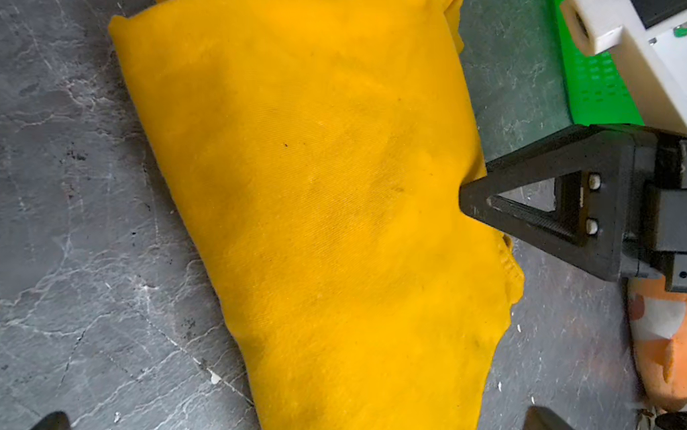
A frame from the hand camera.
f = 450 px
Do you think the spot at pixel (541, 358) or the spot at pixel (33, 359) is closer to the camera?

the spot at pixel (33, 359)

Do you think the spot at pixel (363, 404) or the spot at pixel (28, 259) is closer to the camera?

the spot at pixel (28, 259)

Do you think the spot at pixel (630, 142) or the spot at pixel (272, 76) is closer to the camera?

the spot at pixel (272, 76)

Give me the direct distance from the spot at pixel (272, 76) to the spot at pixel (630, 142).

165mm

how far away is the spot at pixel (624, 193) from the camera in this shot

219mm

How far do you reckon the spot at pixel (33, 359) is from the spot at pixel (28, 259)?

28mm

